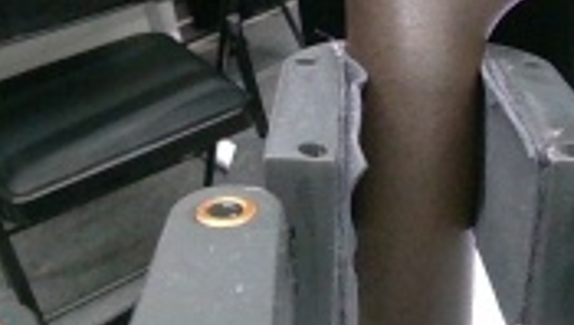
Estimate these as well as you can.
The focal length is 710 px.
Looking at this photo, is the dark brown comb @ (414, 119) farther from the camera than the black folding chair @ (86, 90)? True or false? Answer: False
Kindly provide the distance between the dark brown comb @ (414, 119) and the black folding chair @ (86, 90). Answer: ~114.5 centimetres
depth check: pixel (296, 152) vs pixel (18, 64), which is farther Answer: I'd go with pixel (18, 64).
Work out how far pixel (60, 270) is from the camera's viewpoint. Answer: Its depth is about 147.5 centimetres.
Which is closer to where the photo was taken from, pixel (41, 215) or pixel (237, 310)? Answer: Pixel (237, 310) is closer to the camera.
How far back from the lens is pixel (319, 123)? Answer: It's 8.6 centimetres away.
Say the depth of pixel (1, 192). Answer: Roughly 99.5 centimetres from the viewpoint.
